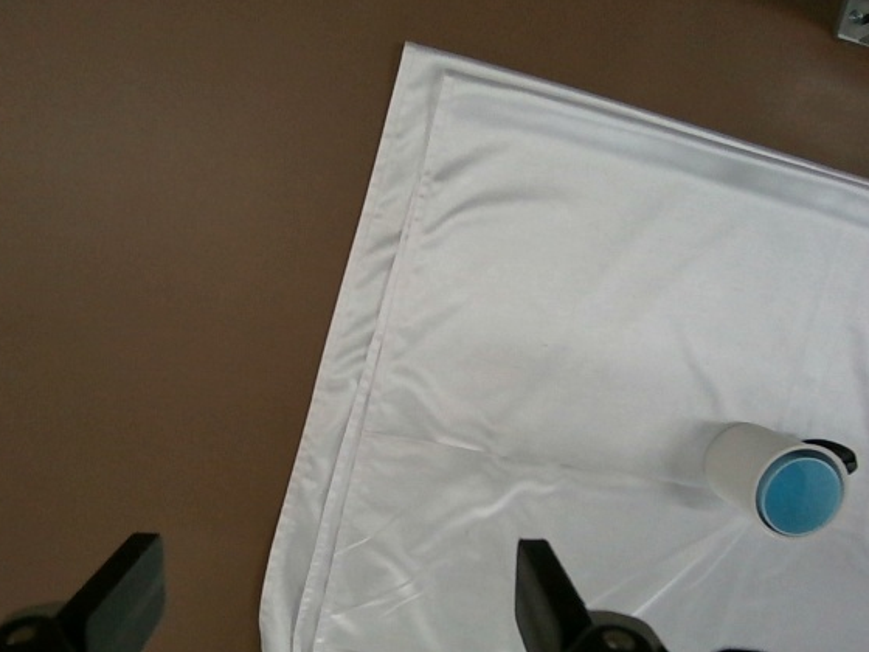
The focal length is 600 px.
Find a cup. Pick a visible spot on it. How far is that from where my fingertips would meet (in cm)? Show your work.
Where the fingertips would meet: pixel (341, 566), depth: about 16.4 cm
Cup: pixel (785, 480), depth: about 55.5 cm
Ahead = object depth - fingertip depth = 55.5 - 16.4 = 39.1 cm
Right of the fingertips: about 38.9 cm
Down from the fingertips: about 6.9 cm
Straight-line distance = sqrt(ahead^2 + right^2 + down^2) = sqrt(39.1^2 + 38.9^2 + 6.9^2) = 55.6 cm
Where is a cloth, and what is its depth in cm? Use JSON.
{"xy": [588, 281], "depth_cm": 60.1}
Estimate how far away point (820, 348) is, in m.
0.625
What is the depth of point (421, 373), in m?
0.604
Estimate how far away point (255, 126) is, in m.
0.563
